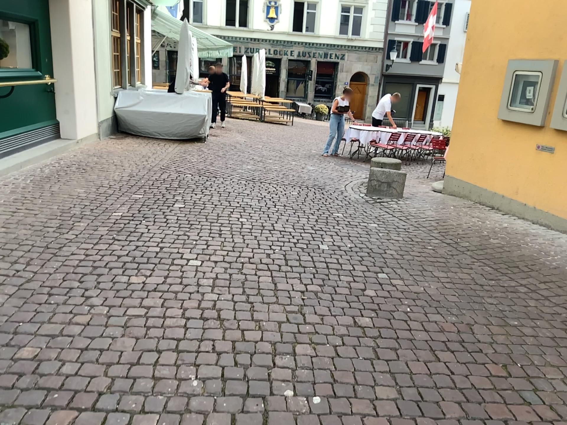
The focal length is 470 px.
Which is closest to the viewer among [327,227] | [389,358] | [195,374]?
[195,374]

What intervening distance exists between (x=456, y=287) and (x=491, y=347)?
84cm

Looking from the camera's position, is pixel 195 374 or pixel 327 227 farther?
pixel 327 227

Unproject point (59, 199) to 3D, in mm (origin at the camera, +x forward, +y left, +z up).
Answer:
(4832, 2246, 139)

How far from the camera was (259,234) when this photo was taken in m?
4.30

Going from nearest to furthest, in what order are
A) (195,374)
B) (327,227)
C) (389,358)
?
(195,374) → (389,358) → (327,227)

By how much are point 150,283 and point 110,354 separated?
82 cm

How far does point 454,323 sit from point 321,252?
4.42 ft

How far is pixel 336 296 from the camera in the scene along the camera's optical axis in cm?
313

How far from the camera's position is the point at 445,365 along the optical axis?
95.4 inches

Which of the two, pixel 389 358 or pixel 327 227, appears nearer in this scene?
pixel 389 358

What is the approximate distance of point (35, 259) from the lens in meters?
3.34

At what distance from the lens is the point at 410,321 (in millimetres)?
2871

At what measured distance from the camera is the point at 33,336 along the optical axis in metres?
2.39

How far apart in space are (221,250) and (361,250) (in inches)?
48.3

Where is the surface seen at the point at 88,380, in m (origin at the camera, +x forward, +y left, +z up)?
(2.09, 0.84, -0.75)

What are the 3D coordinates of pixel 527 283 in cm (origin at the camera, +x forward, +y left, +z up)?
(371, -195, -56)

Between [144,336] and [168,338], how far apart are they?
128mm

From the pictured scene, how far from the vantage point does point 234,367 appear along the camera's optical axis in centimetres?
225

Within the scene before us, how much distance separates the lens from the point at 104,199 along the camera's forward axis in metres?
4.97

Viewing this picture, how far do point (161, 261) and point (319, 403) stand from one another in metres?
1.82

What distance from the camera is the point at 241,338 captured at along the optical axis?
8.24 ft
